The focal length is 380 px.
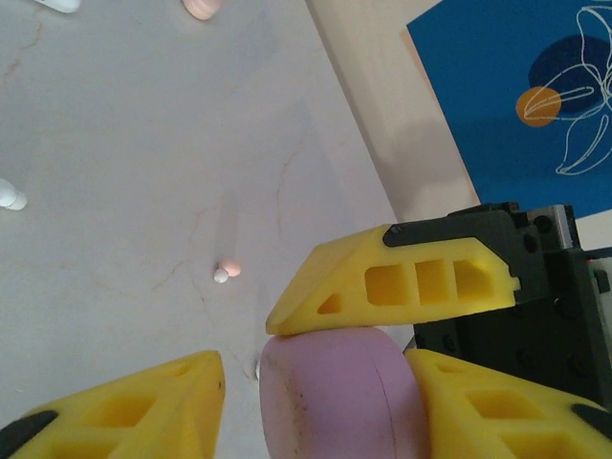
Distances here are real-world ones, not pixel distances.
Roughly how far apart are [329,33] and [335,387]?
2.584 ft

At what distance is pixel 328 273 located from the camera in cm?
9.6

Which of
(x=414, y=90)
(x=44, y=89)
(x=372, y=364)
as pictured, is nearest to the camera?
(x=372, y=364)

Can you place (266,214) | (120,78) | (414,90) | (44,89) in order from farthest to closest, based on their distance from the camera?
(414,90) > (266,214) > (120,78) > (44,89)

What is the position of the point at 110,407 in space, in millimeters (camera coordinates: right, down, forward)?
(-36, 33, 69)

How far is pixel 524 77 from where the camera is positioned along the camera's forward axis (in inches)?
23.15

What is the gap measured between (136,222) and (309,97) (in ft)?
1.21

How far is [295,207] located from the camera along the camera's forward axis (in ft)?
1.49

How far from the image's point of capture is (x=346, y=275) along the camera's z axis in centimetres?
9.4

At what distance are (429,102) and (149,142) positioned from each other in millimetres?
521

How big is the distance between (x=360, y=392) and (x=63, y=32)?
0.35 m

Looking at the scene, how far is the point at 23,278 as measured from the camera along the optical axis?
222 mm

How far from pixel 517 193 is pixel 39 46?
2.167 ft

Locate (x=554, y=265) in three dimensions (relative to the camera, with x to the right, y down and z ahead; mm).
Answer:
(72, 11, 108)

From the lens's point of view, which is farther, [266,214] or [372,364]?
[266,214]

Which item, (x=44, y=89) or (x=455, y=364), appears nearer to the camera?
(x=455, y=364)

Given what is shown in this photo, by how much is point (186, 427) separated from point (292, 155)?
1.419 feet

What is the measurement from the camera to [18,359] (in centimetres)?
20.8

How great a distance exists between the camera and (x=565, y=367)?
10.8 centimetres

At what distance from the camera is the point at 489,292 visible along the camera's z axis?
9.9 cm

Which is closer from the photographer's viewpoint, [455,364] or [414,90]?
[455,364]

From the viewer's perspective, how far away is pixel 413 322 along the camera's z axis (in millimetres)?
96

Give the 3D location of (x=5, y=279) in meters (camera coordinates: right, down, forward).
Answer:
(-0.174, 0.029, 0.215)
